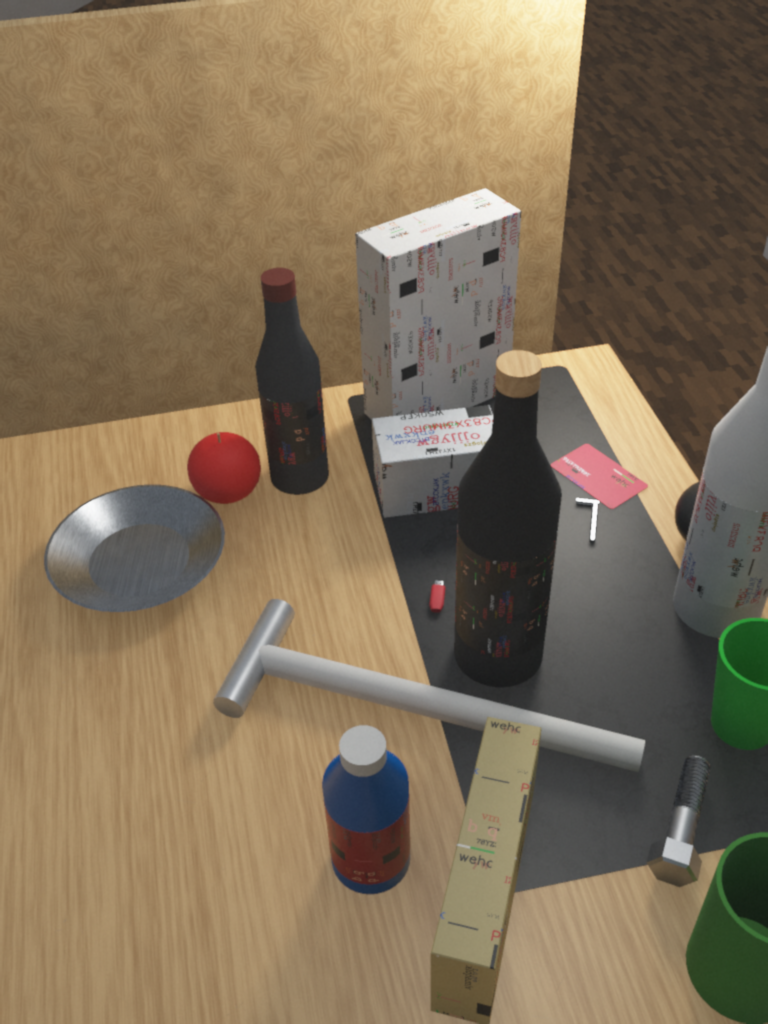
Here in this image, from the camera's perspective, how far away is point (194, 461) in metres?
1.02

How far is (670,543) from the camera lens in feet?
3.28

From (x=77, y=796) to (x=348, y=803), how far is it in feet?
0.83

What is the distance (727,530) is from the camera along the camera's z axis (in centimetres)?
83.4

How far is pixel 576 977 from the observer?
70.9 centimetres

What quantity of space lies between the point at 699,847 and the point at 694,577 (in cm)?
22.4

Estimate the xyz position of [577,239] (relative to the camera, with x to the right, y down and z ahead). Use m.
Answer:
(0.536, -0.754, 2.940)

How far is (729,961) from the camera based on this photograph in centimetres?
64.7

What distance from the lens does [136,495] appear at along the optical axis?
3.414 feet

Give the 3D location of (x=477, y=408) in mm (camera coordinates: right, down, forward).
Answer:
(92, -101, 1040)

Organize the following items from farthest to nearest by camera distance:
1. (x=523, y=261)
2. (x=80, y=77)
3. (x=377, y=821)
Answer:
(x=523, y=261), (x=80, y=77), (x=377, y=821)

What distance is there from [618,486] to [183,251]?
585 mm

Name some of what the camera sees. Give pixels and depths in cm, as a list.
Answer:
- hammer [401,694]: 85.2 cm
- box [484,873]: 67.1 cm

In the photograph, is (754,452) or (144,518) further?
(144,518)

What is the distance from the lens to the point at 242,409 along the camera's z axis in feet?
3.83

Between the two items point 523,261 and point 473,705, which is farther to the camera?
point 523,261

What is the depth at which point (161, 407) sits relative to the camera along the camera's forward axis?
1400mm

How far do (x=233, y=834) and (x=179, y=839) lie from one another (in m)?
0.04
